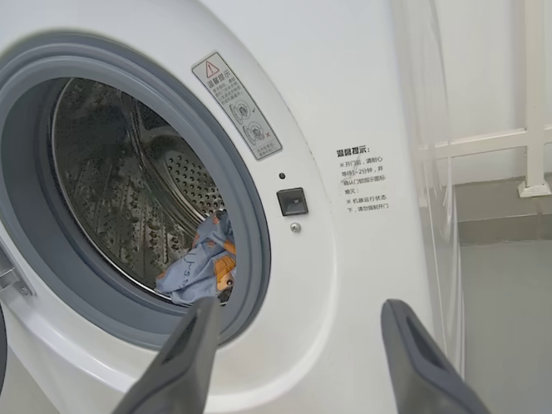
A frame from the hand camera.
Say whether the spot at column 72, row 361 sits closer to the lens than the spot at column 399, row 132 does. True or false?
False
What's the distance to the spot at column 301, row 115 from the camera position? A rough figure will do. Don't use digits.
Twenty-five centimetres
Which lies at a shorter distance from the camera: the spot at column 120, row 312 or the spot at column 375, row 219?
The spot at column 375, row 219
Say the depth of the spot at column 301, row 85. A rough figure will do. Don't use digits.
Twenty-five centimetres
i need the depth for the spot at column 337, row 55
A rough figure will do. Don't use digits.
Twenty-three centimetres
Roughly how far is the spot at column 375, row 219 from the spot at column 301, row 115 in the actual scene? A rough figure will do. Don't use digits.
Eight centimetres
